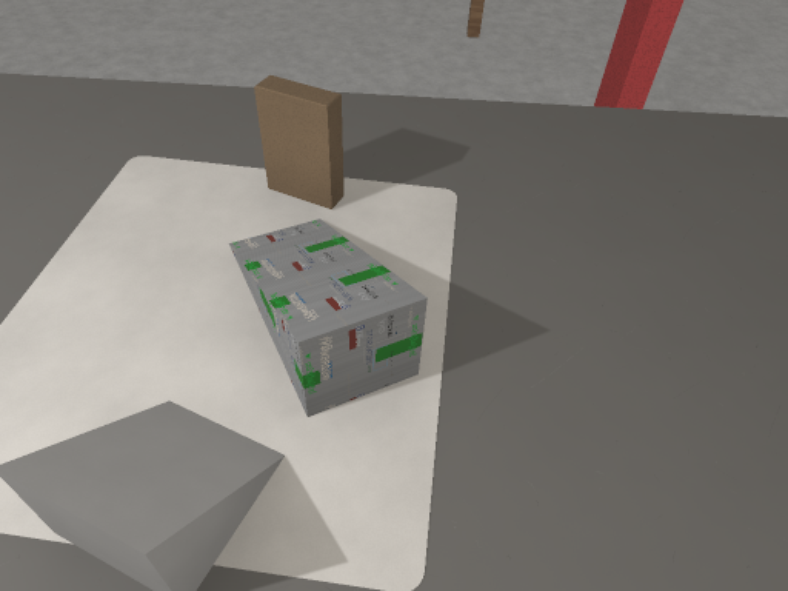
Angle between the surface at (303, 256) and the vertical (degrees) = 67
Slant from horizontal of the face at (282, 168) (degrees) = 90
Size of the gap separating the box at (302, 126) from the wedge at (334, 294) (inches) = 0.5
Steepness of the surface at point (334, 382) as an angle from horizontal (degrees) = 90
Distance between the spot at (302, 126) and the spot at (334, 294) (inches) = 5.6
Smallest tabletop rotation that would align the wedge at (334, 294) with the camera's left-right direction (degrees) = 64
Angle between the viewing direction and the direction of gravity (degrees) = 43
